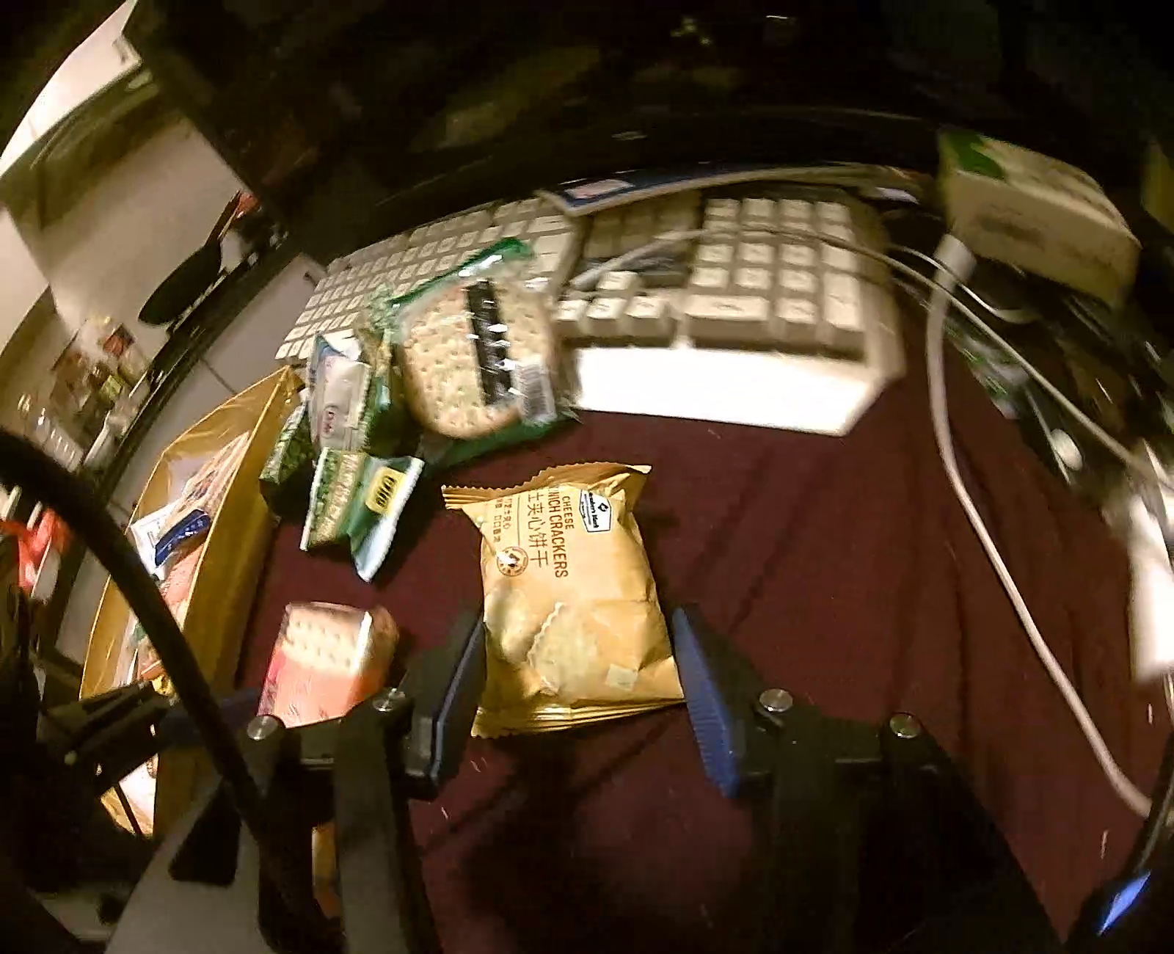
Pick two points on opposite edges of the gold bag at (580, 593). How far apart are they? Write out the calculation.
True span: about 4.6 cm
Edges: (483, 608), (655, 583)
Span in pixels = sqrt((655 - 483)^2 + (608 - 583)^2) = 174 px
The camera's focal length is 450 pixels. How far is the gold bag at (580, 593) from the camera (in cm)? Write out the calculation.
Distance from the camera = focal length * true span / span in pixels = 450 * 4.6 / 174 = 11.9 cm
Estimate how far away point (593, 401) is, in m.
0.183
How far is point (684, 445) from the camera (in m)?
0.158
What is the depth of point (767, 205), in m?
0.173
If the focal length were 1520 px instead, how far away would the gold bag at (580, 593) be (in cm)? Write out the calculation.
Distance from the camera = focal length * true span / span in pixels = 1520 * 4.6 / 174 = 40.2 cm
